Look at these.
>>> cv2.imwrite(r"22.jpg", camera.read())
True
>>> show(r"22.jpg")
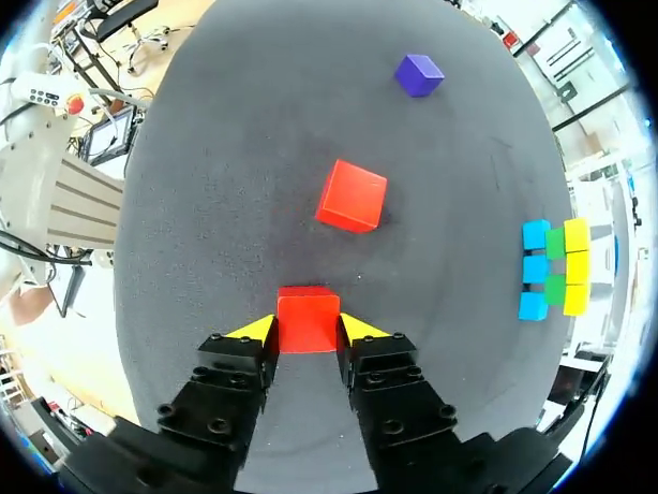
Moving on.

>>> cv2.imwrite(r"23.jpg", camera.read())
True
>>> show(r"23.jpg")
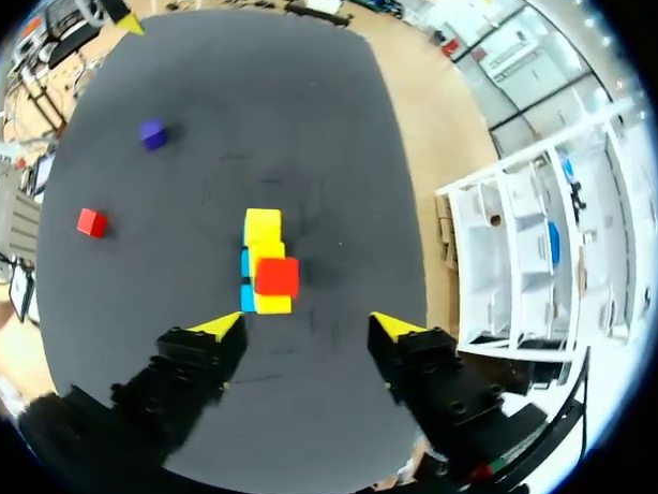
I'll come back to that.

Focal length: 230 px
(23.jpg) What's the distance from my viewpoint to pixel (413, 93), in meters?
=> 1.624 m
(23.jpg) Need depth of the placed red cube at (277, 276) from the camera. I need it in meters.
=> 0.164 m
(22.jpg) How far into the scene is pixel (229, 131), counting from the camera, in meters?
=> 0.129 m
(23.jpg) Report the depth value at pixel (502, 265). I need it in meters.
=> 1.387 m
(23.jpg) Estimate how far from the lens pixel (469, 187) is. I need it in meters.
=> 1.334 m
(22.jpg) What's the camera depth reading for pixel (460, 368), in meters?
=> 0.155 m
